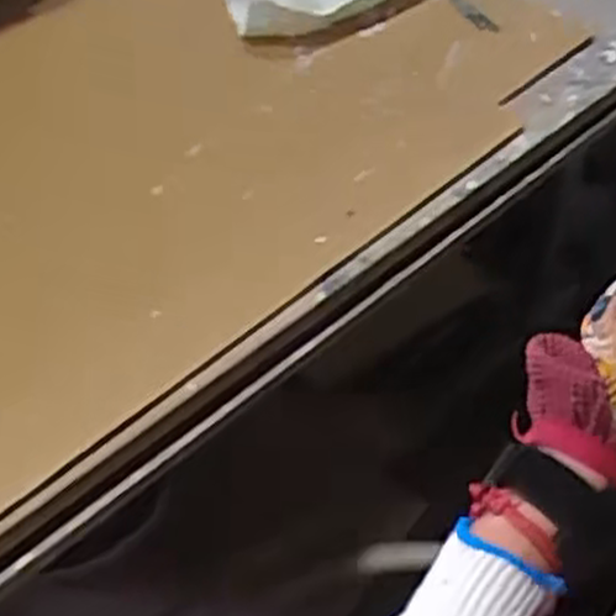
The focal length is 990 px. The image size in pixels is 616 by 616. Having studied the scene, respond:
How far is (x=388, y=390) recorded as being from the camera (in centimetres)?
129.7

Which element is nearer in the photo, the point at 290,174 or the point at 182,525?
the point at 290,174

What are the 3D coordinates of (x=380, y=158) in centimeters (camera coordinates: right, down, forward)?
(4.9, -10.1, 66.4)

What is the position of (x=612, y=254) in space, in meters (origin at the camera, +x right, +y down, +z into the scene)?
(0.453, -0.078, 1.442)

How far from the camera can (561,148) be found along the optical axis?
2.234 ft

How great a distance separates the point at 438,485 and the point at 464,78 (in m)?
0.741

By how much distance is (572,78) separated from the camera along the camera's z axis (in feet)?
2.327

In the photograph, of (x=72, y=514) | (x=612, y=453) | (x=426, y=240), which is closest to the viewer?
(x=612, y=453)

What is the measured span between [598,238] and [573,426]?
1077 millimetres

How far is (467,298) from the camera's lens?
126.1 centimetres

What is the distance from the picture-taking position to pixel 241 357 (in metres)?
0.546

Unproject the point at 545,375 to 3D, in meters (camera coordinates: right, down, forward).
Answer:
(0.095, 0.027, 0.393)

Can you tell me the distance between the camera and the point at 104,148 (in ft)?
2.086

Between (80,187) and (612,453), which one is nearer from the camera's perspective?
(612,453)

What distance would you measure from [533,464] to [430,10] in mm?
474

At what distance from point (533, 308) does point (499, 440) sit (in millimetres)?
192

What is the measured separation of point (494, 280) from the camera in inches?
50.20

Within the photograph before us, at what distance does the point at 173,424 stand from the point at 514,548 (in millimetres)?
213

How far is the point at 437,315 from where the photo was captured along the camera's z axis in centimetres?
126.3

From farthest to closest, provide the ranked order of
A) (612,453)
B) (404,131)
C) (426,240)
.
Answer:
1. (404,131)
2. (426,240)
3. (612,453)

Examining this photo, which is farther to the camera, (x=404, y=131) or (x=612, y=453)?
(x=404, y=131)

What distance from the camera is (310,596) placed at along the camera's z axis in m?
0.859

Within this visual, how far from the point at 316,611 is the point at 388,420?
0.467 m
